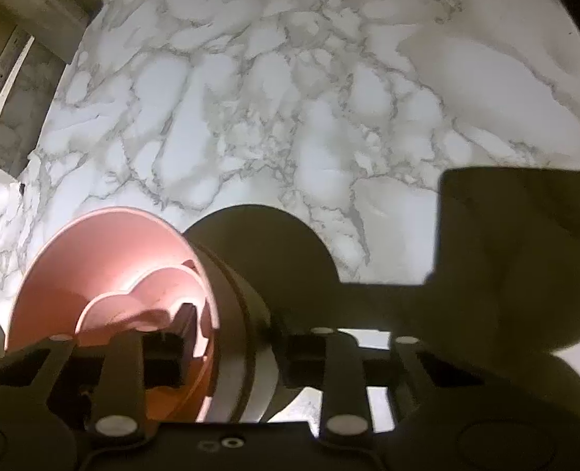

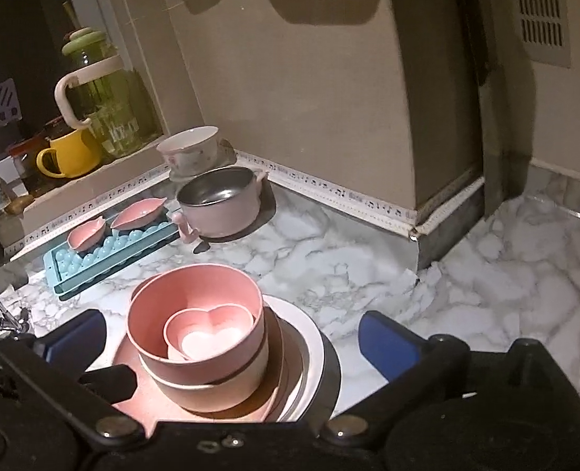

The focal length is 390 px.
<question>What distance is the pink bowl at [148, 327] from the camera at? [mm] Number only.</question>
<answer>308</answer>
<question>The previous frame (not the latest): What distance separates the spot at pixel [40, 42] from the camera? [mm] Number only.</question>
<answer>310</answer>
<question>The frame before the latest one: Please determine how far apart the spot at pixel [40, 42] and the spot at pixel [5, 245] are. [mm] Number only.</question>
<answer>214</answer>
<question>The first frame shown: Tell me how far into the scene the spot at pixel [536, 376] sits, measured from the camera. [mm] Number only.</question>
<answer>154</answer>
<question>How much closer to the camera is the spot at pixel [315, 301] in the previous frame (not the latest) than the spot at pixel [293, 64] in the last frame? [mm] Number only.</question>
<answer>240</answer>
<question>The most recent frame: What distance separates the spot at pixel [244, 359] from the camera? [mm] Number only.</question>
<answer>281</answer>
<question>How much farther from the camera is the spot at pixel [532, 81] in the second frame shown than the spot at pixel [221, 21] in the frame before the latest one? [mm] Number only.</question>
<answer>129</answer>
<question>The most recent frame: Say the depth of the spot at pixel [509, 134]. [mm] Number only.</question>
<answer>486</answer>
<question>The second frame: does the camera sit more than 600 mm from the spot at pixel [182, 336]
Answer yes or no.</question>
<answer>No.</answer>
